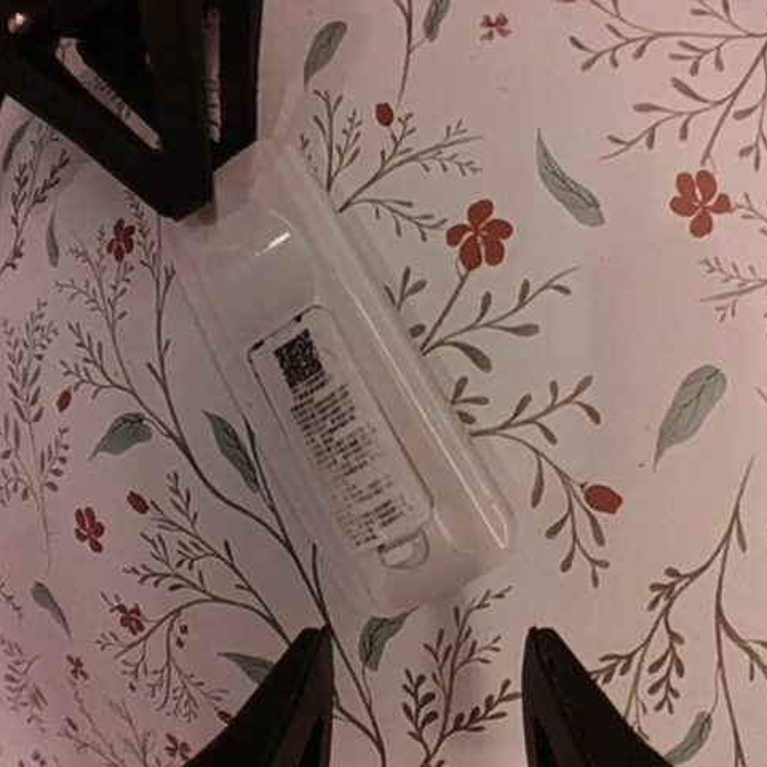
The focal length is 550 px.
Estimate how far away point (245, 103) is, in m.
0.141
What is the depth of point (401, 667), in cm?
14.7
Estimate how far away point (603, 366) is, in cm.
13.8
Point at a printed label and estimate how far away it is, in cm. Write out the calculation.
Location: (344, 456)
Edges: (283, 327), (397, 539)
Span in the image = √((397 − 283)² + (539 − 327)²) = 241 px
Physical span ≈ 5.7 cm
Depth = focal length × physical span ÷ span in the image = 550 × 5.7 ÷ 241 = 13.0 cm
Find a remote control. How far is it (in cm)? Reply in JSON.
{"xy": [385, 401], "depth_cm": 12.6}
